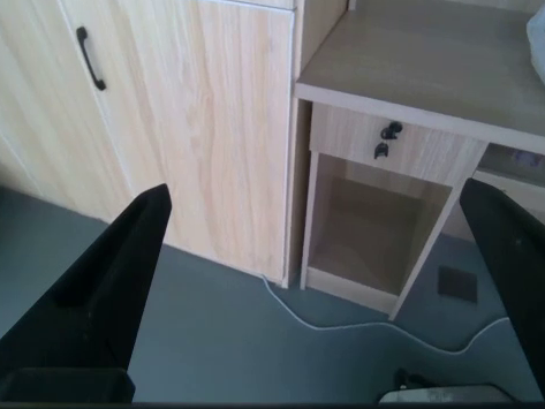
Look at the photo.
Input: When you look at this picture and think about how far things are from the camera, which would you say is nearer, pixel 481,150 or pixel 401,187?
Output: Pixel 481,150 is nearer.
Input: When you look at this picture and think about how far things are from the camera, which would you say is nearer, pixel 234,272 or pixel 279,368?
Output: Pixel 279,368 is nearer.
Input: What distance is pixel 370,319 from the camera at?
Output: Its depth is about 0.997 m.
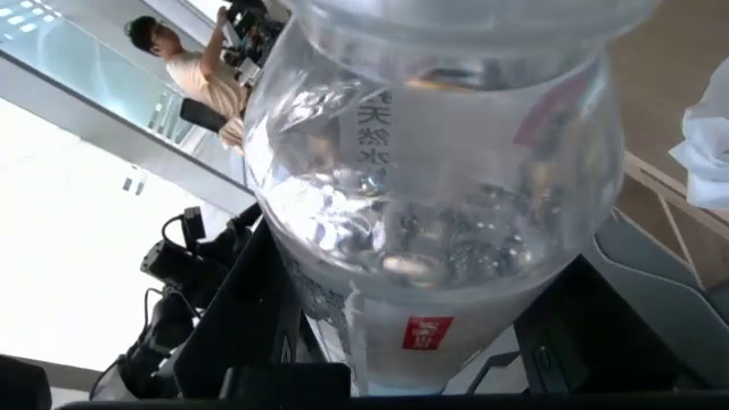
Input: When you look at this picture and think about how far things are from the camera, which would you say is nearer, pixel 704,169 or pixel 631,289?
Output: Pixel 704,169 is nearer.
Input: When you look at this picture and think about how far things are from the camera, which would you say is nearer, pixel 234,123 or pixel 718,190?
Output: Pixel 718,190 is nearer.
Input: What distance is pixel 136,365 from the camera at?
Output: Its depth is about 0.520 m.
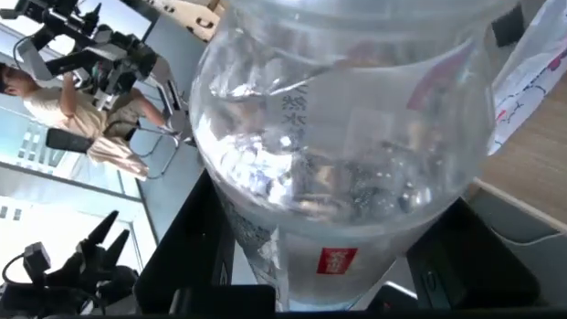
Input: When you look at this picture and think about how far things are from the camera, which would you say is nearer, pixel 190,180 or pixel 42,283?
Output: Pixel 42,283 is nearer.
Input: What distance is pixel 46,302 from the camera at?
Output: Its depth is about 0.457 m.
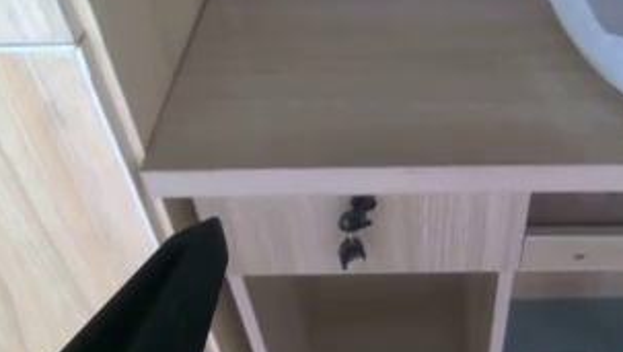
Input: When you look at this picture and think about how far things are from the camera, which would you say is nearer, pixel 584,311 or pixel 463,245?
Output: Pixel 463,245 is nearer.
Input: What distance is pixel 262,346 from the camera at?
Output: Its depth is about 0.714 m.
